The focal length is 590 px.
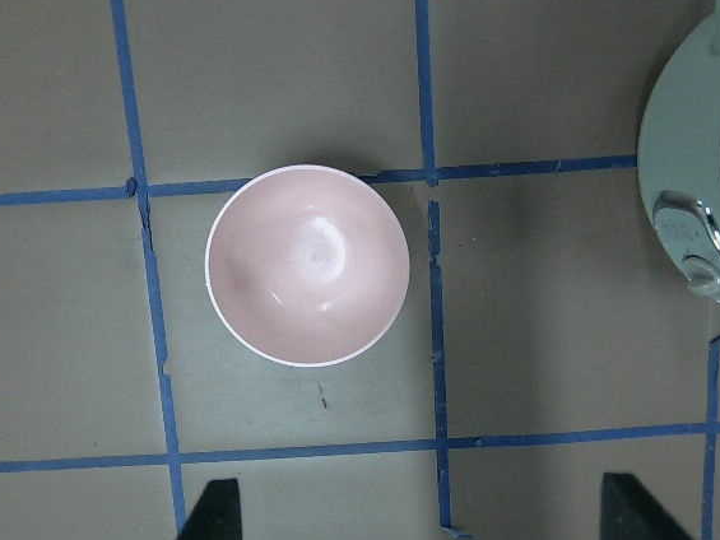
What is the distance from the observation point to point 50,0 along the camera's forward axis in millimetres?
467

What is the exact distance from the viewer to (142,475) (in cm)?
53.0

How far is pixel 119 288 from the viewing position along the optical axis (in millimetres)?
503

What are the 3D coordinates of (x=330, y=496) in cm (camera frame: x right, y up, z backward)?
(-2.6, -20.4, -52.9)

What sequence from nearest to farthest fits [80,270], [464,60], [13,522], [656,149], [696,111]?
[696,111], [656,149], [464,60], [80,270], [13,522]

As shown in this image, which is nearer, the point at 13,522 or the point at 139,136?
the point at 139,136

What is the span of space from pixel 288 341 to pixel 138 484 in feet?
0.680

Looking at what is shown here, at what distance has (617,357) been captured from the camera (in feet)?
1.652

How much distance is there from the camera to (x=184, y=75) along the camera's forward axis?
0.475 meters

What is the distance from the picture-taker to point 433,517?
20.90 inches

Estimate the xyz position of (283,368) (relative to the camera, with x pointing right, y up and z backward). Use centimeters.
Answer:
(-6.6, -8.6, -51.1)

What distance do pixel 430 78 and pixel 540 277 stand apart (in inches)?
7.38

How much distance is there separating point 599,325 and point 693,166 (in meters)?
0.163

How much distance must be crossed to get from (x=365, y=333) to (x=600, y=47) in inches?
11.54

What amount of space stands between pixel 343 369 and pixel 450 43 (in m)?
0.283

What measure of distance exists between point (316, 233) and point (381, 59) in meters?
0.148

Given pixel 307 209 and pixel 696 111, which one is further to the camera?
pixel 307 209

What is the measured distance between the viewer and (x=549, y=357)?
505 millimetres

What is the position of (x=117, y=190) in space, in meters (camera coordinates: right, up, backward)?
(-0.199, 0.065, -0.490)

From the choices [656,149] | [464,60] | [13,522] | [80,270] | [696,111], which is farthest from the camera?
[13,522]

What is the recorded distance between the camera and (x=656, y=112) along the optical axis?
432mm

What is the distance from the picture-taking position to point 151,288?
1.649 feet

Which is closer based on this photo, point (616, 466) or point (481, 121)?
point (481, 121)
